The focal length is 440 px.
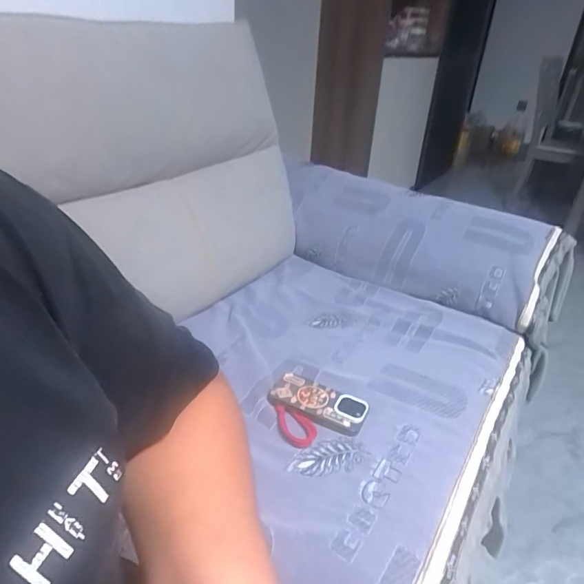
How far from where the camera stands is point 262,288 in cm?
98.0

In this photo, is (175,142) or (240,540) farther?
(175,142)

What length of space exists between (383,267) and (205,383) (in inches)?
29.59

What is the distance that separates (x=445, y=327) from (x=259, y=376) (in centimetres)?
39.6

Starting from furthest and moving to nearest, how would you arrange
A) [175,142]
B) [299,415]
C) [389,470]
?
[175,142], [299,415], [389,470]

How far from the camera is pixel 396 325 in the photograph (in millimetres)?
877

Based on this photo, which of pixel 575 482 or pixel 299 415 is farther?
pixel 575 482

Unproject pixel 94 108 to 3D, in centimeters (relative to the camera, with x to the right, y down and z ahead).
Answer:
(-30.5, -28.2, 67.0)

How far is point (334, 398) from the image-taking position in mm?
683

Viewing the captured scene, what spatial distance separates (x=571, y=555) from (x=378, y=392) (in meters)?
0.643

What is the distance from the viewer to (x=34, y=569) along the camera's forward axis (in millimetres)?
147

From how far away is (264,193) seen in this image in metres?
1.020

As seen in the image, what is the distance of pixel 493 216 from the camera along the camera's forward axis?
103.8 centimetres

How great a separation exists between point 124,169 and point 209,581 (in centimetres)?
67.6

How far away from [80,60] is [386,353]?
26.92 inches

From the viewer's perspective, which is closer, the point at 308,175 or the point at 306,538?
the point at 306,538

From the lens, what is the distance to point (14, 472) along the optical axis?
0.151m

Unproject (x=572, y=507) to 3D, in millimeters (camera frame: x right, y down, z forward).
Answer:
(669, 513, 1038)

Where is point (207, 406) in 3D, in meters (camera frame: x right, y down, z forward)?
(-0.060, 0.082, 0.310)

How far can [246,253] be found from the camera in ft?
3.315

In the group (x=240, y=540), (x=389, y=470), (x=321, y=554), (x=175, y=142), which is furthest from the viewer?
(x=175, y=142)

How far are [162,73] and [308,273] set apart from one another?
56.0 cm

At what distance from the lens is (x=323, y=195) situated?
1.194 metres
